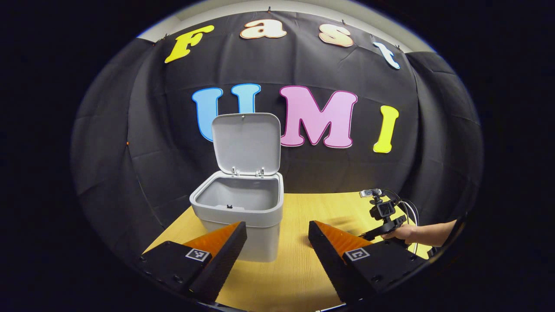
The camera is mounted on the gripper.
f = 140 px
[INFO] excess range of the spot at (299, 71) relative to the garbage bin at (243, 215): 238 millimeters
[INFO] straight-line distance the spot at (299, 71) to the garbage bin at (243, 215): 620 millimeters
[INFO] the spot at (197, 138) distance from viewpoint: 611 millimeters
